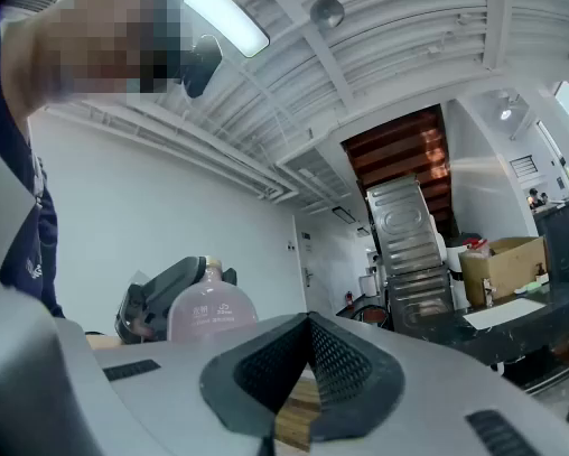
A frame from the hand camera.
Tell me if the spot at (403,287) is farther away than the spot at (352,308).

no

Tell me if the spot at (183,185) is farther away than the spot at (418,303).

yes

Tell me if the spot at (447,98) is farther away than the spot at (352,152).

no

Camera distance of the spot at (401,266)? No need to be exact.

Maybe 46 inches.

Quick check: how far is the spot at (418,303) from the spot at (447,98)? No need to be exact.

It comes to 79 inches.

